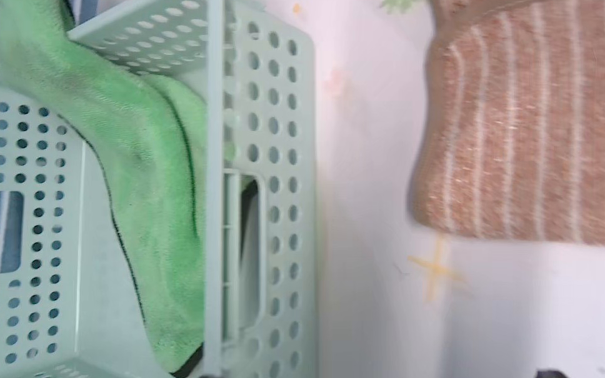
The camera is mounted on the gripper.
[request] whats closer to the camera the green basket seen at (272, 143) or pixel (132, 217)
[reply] green basket seen at (272, 143)
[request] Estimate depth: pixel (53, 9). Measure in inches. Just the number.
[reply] 11.1
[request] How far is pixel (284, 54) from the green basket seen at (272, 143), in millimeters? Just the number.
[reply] 48
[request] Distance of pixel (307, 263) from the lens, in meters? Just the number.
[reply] 0.254
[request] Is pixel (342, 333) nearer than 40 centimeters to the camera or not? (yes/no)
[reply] Yes.
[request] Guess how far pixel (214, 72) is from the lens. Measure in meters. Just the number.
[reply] 0.196
